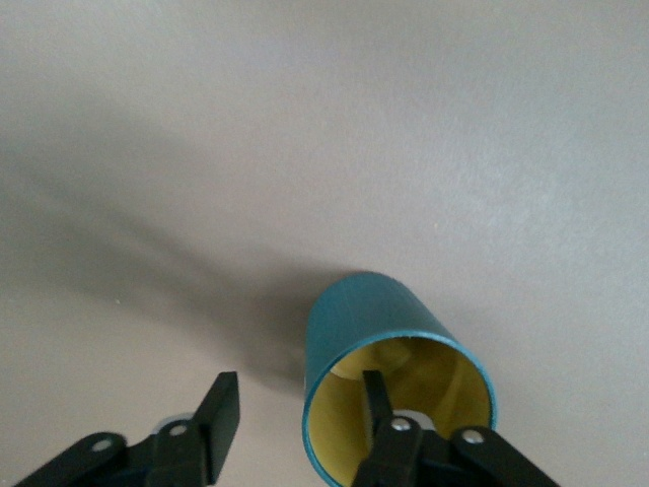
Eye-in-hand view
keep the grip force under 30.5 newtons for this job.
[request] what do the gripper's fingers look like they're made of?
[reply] they look like black plastic or dark-coated metal, with silver screws.
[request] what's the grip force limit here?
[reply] 30.5 newtons
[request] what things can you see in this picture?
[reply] a cup, two black gripper fingers, a pale surface
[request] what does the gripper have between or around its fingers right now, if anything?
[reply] one finger is inside the cup
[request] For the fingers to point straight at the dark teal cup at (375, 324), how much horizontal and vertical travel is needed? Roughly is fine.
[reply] right 31 millimeters, up 27 millimeters
